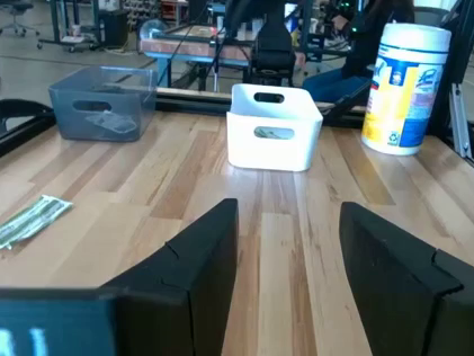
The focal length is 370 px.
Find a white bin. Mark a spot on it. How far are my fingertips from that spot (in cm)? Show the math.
Where the fingertips would meet: at (297, 220), depth ≈ 11.0 cm
White bin: at (267, 135), depth ≈ 52.4 cm
Forward = object depth − fingertip depth = 52.4 − 11.0 = 41.4 cm
Right of the fingertips ≈ -0.5 cm
Down from the fingertips ≈ -4.9 cm
Total distance = √(forward² + right² + down²) = √(41.4² + (-0.5)² + (-4.9)²) = 41.7 cm
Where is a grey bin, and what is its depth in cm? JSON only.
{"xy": [105, 96], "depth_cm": 53.9}
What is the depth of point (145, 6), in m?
4.46
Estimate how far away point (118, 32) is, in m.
4.52
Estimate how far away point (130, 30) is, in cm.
461.2
